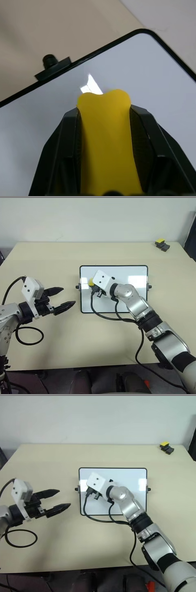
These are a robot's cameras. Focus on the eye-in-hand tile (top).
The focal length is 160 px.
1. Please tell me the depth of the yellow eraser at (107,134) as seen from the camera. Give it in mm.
about 88mm
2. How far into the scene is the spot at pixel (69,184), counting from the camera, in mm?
about 64mm
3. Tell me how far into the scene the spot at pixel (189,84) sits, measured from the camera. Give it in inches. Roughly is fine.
about 5in
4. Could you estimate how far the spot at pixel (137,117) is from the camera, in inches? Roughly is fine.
about 3in
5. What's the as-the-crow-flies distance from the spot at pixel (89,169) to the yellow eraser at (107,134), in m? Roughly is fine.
about 0.02m
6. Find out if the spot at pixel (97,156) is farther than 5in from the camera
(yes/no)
no
